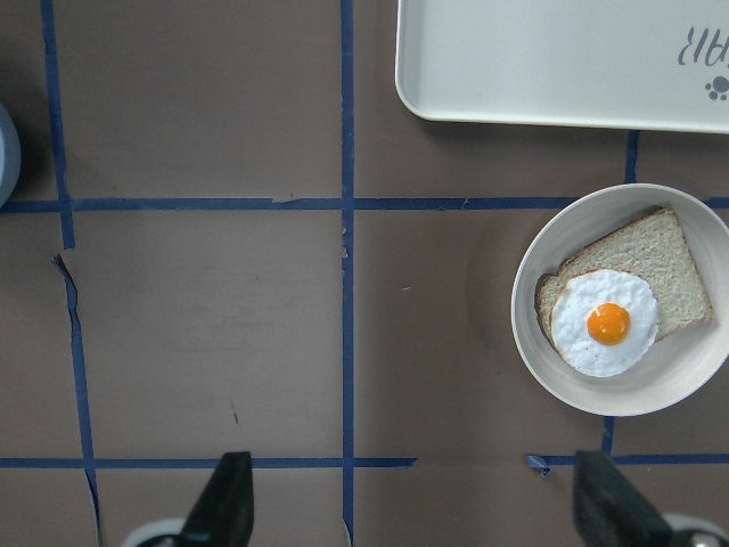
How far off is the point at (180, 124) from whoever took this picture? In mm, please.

The depth is 439 millimeters.

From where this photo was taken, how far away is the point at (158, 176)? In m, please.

It's roughly 0.445 meters from the lens.

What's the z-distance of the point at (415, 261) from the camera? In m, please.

Close to 0.460 meters.

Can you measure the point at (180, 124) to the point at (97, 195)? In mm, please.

It comes to 94 millimeters.

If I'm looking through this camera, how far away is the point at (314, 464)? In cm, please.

That's 49.1 centimeters.

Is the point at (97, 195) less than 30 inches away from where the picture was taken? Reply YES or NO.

YES

